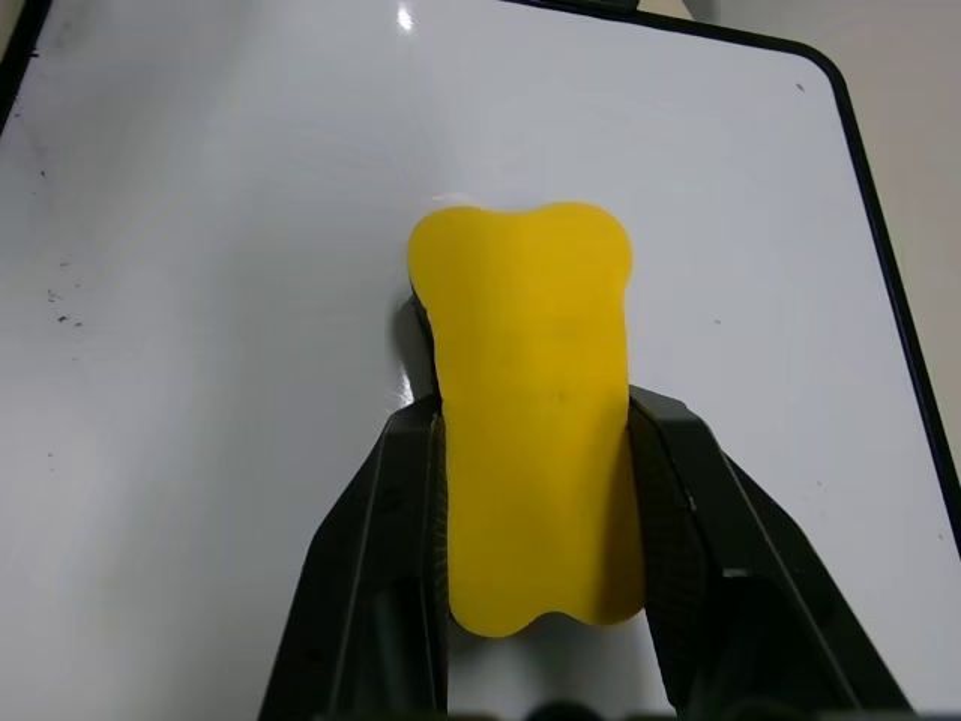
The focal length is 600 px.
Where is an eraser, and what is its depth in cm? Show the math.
Position in the image: (530, 406)
Endpoints: (519, 212), (531, 620)
Size in the image = sqrt((531 - 519)**2 + (620 - 212)**2) = 408 px
Actual size ~ 6.2 cm
Depth = focal length * actual size / size in the image = 600 * 6.2 / 408 = 9.1 cm
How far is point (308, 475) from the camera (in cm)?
10.0
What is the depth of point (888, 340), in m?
0.130
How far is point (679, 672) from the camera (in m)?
0.071
